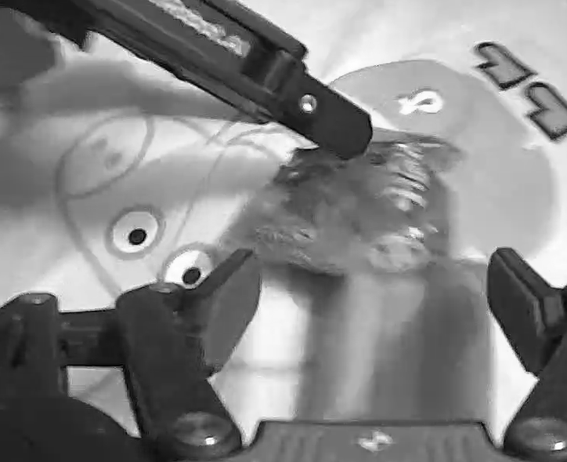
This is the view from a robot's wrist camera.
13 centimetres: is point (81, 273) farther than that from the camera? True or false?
True
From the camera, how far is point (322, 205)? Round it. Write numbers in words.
Nineteen centimetres
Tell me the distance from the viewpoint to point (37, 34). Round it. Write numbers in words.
Sixteen centimetres
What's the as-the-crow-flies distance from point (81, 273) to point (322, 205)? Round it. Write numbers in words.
Ten centimetres
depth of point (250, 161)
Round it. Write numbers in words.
Twenty-five centimetres
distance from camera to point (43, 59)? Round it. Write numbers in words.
Seventeen centimetres
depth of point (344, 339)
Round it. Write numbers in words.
Seventeen centimetres
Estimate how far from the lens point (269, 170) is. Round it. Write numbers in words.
Twenty-four centimetres
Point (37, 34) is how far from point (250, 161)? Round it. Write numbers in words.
Eleven centimetres
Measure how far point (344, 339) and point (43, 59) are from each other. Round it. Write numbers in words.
Twelve centimetres
